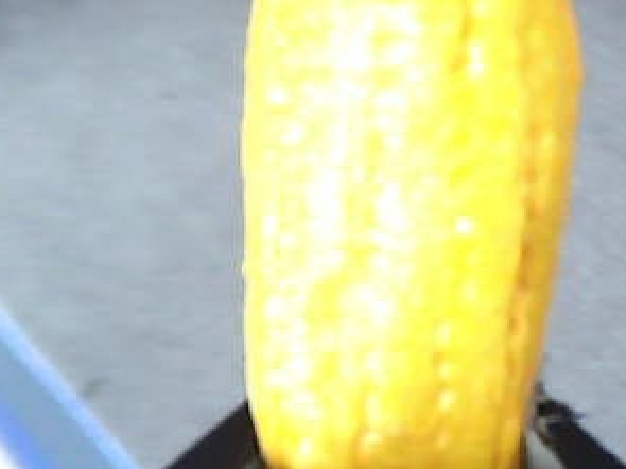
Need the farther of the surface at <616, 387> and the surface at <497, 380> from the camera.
the surface at <616, 387>
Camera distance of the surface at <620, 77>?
29.7cm
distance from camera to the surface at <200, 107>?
34.0cm
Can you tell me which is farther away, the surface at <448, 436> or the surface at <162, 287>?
the surface at <162, 287>
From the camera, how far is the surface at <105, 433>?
32.2cm
